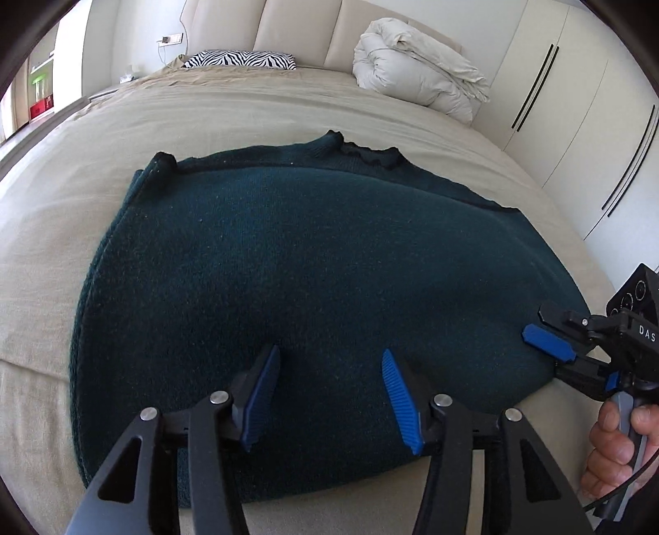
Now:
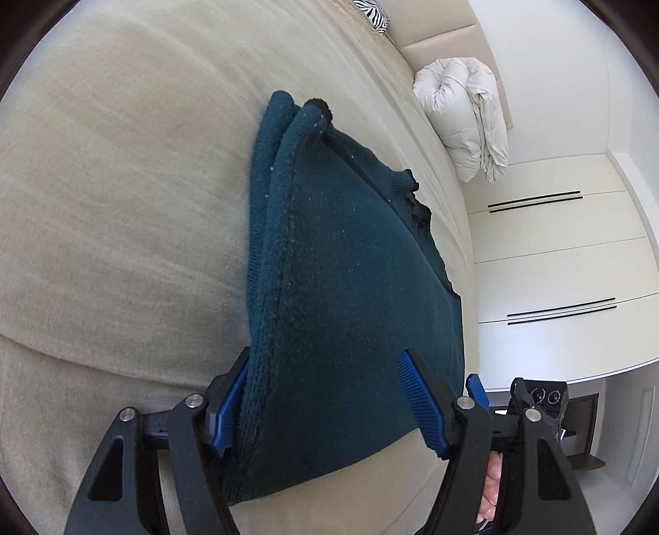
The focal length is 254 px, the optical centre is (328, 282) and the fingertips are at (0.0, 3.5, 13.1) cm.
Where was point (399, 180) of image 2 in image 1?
[316, 145]
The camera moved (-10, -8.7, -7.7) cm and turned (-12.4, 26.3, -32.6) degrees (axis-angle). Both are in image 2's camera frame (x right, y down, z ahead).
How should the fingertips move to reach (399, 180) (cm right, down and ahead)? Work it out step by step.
In image 1: (316, 145)
Lens distortion: noticeable, but triangulation still works here
With the camera's turn undone = (316, 145) rotated by (12.4, -26.3, 32.6) degrees = (300, 37)
Disparity in y = 37 − 180 = -143 px
Pixels from centre = 37 − 282 = -245 px
Depth = (focal length × move down − pixels from centre × move ahead) ÷ disparity = (254 × (-8.7) − (-245) × (-7.7)) ÷ (-143) = (-2209.8 − 1886.5) ÷ (-143) = -4096.3 ÷ (-143) = 28.6 cm
Right of the camera ≈ 8.8 cm
Down from the camera ≈ -12.6 cm
From the fingertips = (right, down, depth) − fingertips = (8.8, -12.6, 28.6) − (0.0, 3.5, 13.1) = (8.8, -16.1, 15.5) cm
Would the fingertips close on that exact spot? no
